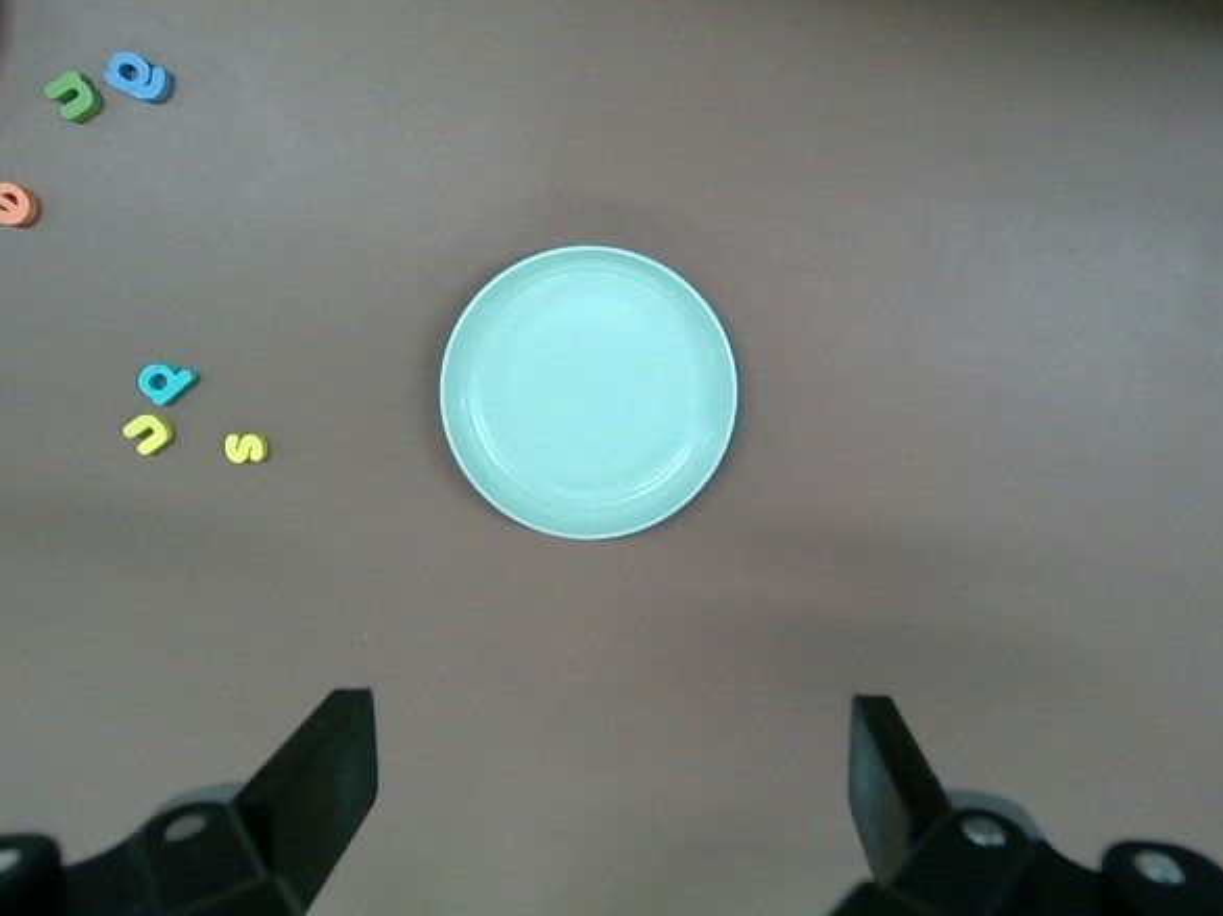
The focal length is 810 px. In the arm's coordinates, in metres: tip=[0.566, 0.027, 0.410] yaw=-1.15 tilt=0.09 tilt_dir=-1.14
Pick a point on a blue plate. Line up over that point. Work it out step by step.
Blue plate: pixel (587, 372)
Spot straight below the gripper: (599, 437)
Error right in the image ≈ -0.007 m
Error up in the image ≈ 0.045 m
Image right, in the arm's axes = (cos(yaw), sin(yaw)) = (cos(-1.15), sin(-1.15)) = (0.408, -0.913)
Image up, in the arm's axes = (-sin(yaw), cos(yaw)) = (0.913, 0.408)
Move = error right × image right + error up × image up = -0.007 × (0.408, -0.913) + 0.045 × (0.913, 0.408) = (0.038, 0.025) m
Goal = tip + move = (0.566, 0.027) + (0.038, 0.025) = (0.604, 0.052) m
Distance to move = √(0.038² + 0.025²) = 0.045 m
Lined up already (within 0.02 m)? 0.045 ≥ 0.02, so no
